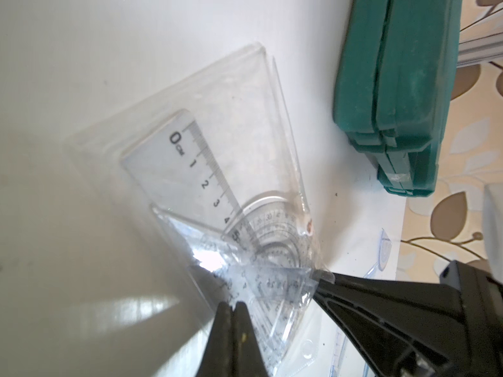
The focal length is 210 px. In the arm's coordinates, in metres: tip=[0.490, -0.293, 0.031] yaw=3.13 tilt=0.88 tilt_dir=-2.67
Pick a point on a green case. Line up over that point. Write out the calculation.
Green case: at (398, 59)
Spot straight below the gripper: (218, 304)
Offset right in the image ≈ 0.103 m
Offset up in the image ≈ 0.121 m
Image right, in the arm's axes = (cos(yaw), sin(yaw)) = (cos(3.13), sin(3.13)) = (-1.000, 0.012)
Image up, in the arm's axes = (-sin(yaw), cos(yaw)) = (-0.012, -1.000)
Move = offset right × image right + offset up × image up = 0.103 × (-1.000, 0.012) + 0.121 × (-0.012, -1.000) = (-0.104, -0.120) m
New position = tip + move = (0.490, -0.293) + (-0.104, -0.120) = (0.386, -0.413) m
Length of the move = √((-0.104)² + (-0.120)²) = 0.159 m
Lined up to begin with (within 0.02 m)? 0.159 ≥ 0.02, so no
